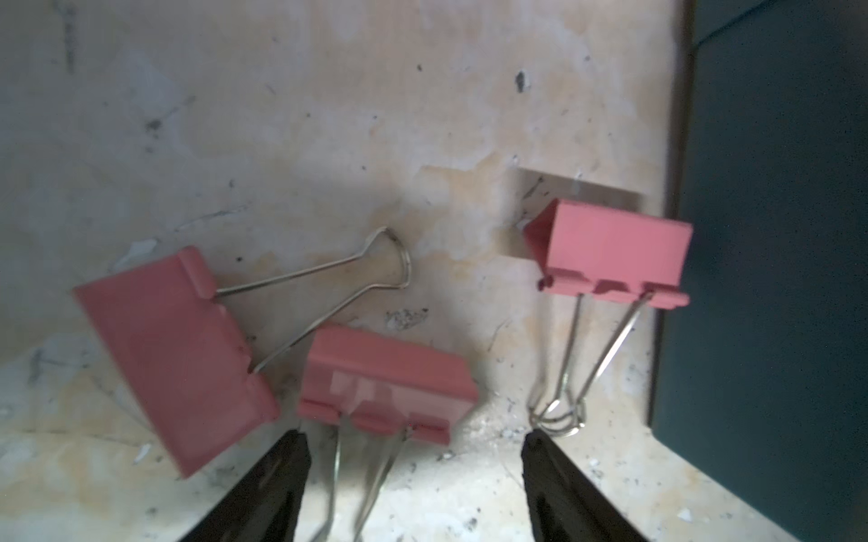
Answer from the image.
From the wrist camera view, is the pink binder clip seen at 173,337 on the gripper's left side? Yes
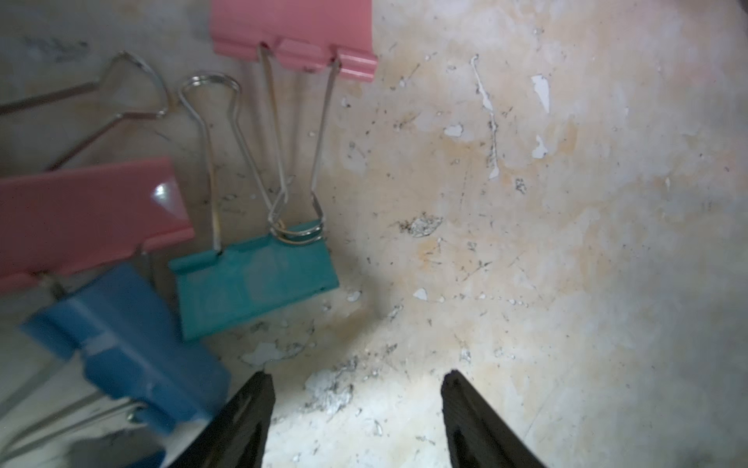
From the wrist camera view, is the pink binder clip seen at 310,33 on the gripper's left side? Yes
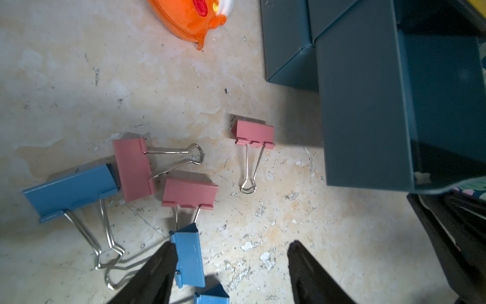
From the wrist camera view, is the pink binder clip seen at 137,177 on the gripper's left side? Yes
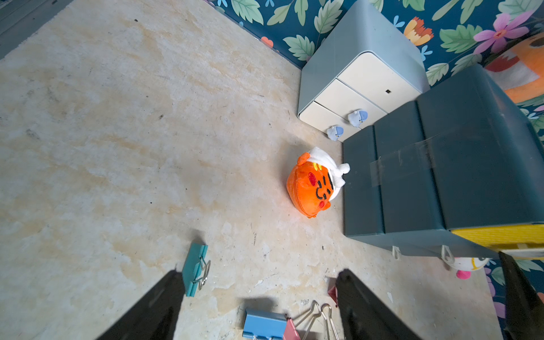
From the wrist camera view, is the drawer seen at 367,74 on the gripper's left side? No
